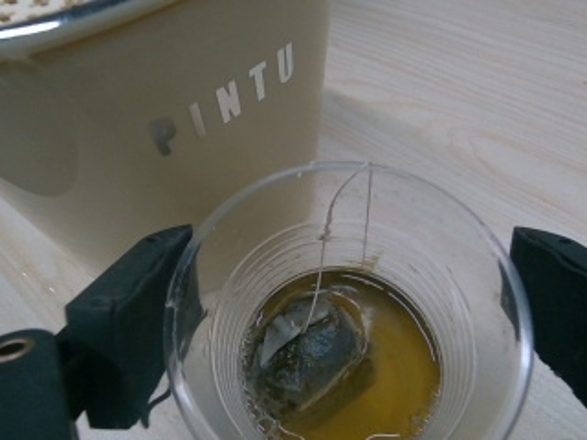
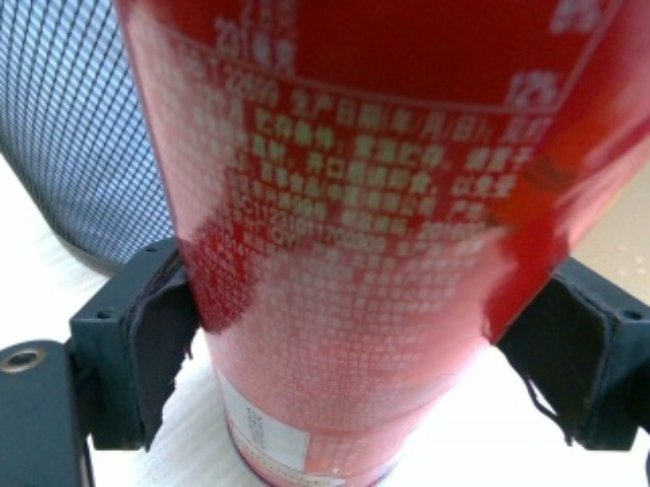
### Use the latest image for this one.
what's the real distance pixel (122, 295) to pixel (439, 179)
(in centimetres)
Around 5.7cm.

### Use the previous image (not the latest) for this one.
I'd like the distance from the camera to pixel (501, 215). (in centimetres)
Around 19.6cm.

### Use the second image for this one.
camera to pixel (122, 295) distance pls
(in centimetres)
Around 7.4cm.

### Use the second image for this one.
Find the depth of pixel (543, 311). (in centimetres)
Around 8.6cm.

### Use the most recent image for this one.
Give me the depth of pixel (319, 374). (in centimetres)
Around 7.0cm.

